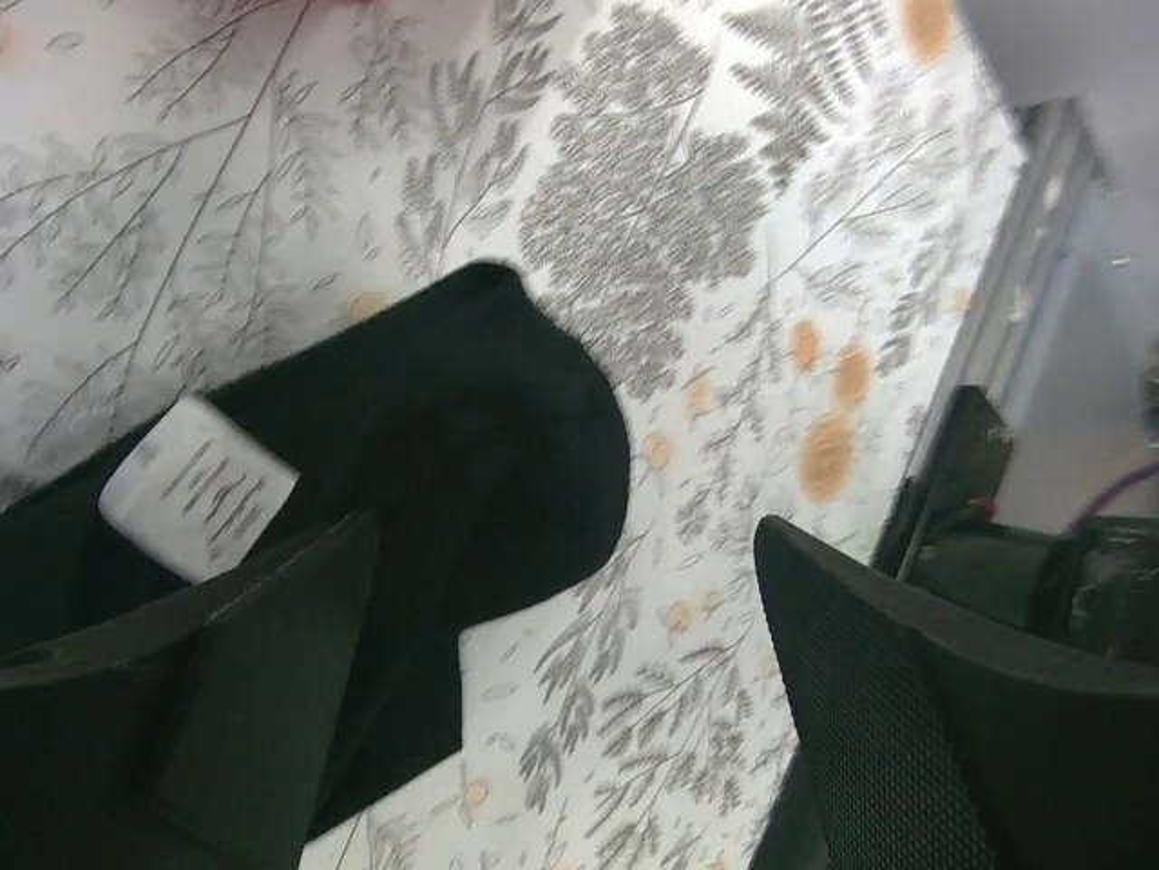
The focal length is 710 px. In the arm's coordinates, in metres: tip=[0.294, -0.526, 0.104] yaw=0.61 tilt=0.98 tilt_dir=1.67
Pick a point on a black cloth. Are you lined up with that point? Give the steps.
Black cloth: at (457, 421)
Spot straight below the gripper: (504, 513)
Error right in the picture ≈ -0.012 m
Error up in the picture ≈ 0.022 m
Picture right, in the arm's axes = (cos(yaw), sin(yaw)) = (cos(0.61), sin(0.61)) = (0.820, 0.573)
Picture up, in the arm's axes = (-sin(yaw), cos(yaw)) = (-0.573, 0.820)
Move = error right × picture right + error up × picture up = -0.012 × (0.820, 0.573) + 0.022 × (-0.573, 0.820) = (-0.022, 0.011) m
Goal = tip + move = (0.294, -0.526) + (-0.022, 0.011) = (0.272, -0.515) m
Distance to move = √((-0.022)² + 0.011²) = 0.025 m
Lined up (within 0.02 m)? 0.025 ≥ 0.02, so no
